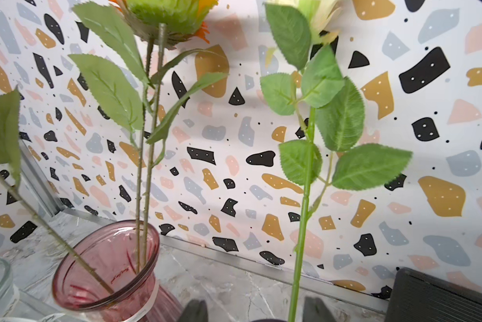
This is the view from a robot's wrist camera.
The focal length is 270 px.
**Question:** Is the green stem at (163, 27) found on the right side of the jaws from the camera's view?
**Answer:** no

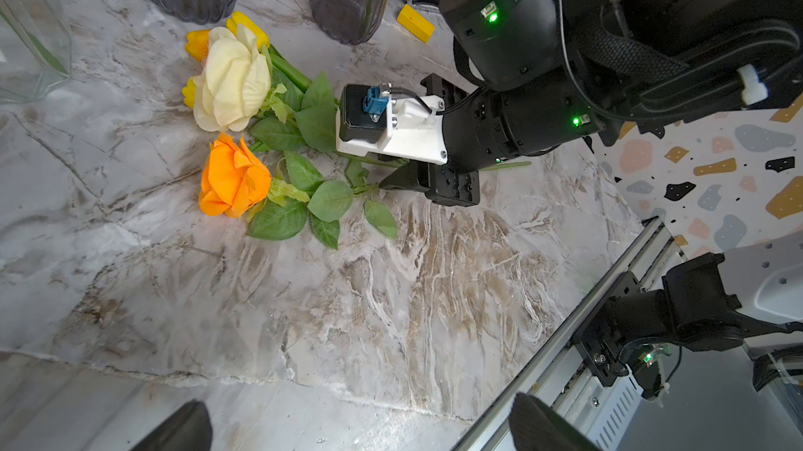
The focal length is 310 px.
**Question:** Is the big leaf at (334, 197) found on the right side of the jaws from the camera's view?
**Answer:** no

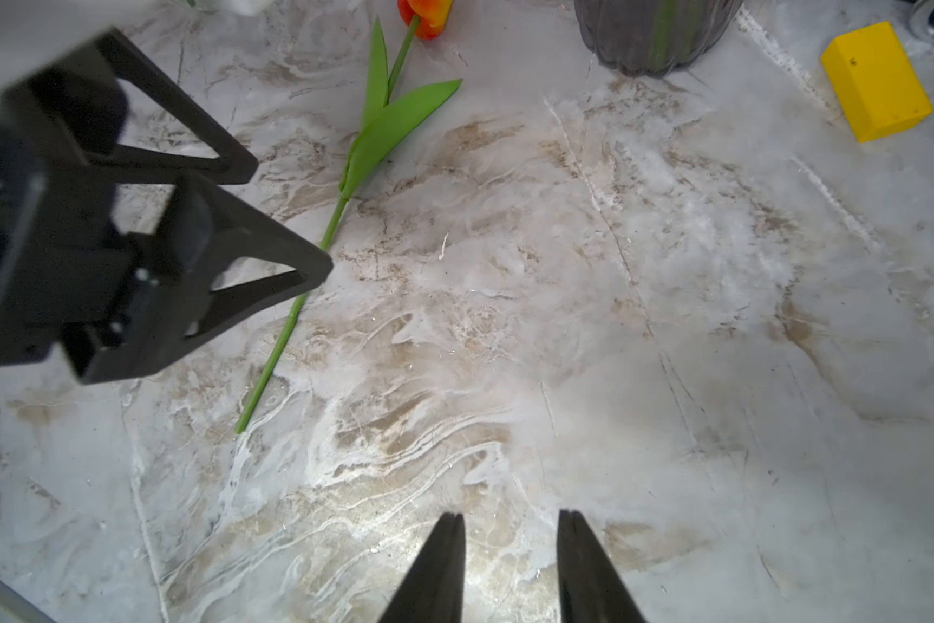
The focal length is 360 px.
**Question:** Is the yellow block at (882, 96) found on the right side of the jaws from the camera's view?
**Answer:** yes

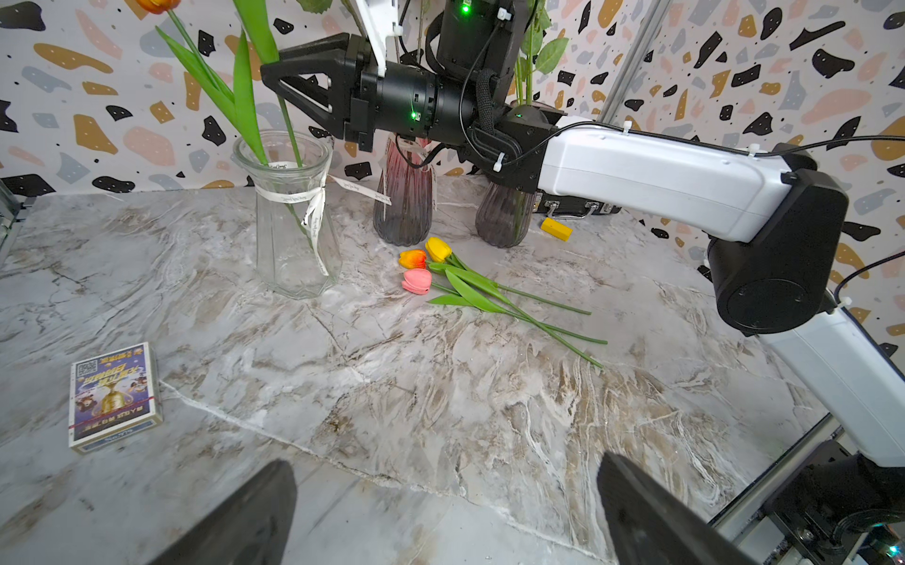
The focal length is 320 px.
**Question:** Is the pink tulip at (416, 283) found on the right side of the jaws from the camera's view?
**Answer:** no

